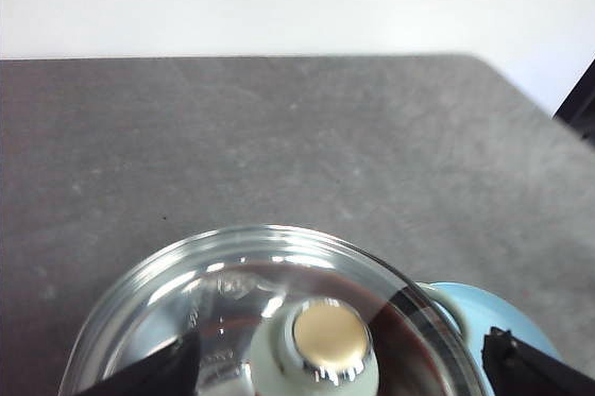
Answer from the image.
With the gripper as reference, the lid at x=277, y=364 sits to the left.
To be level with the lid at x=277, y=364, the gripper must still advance 10.0 cm.
